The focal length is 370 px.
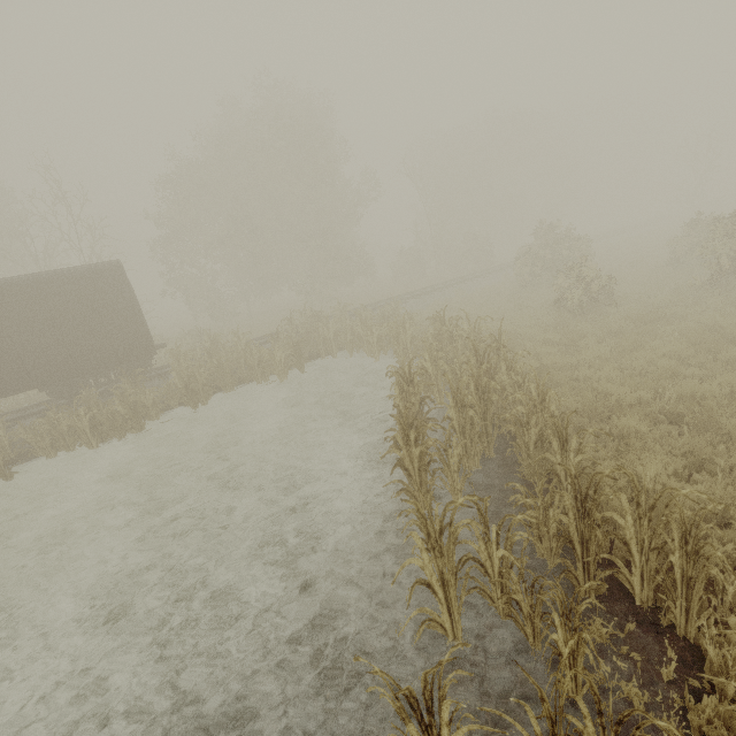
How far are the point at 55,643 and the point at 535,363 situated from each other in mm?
10817

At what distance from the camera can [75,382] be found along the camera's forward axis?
46.6ft

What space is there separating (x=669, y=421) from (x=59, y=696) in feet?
34.7

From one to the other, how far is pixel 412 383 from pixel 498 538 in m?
4.23

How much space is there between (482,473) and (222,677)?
4.92 metres

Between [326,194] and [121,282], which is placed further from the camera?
[326,194]

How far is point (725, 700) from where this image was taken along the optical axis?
2.97m

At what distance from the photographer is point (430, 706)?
2.47 m

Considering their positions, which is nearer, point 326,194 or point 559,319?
point 559,319

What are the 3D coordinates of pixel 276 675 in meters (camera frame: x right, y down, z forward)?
(-1.07, 3.60, 4.30)

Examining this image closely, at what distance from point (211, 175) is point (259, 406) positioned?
21.0 m

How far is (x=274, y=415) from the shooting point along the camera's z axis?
1178cm

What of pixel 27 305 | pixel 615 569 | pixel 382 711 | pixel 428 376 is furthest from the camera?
pixel 27 305

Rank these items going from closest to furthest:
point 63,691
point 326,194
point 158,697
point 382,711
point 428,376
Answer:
1. point 382,711
2. point 158,697
3. point 63,691
4. point 428,376
5. point 326,194

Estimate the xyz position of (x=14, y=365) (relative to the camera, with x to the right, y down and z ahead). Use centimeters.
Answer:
(-1224, -10, 1274)

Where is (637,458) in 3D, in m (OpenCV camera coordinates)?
(4.06, 1.36, 5.54)

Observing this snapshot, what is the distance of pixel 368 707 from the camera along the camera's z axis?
379 cm

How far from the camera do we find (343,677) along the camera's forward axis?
4117mm

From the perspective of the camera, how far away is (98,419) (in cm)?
1199

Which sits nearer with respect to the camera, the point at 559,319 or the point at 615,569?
the point at 615,569

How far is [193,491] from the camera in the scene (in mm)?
8539
